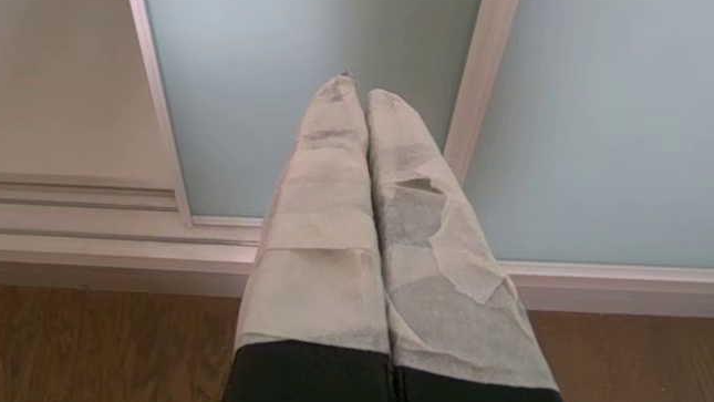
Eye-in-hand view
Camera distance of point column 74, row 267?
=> 84 centimeters
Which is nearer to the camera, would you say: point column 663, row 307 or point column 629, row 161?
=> point column 629, row 161
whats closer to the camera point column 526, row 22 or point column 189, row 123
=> point column 526, row 22
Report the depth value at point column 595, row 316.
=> 93 centimeters
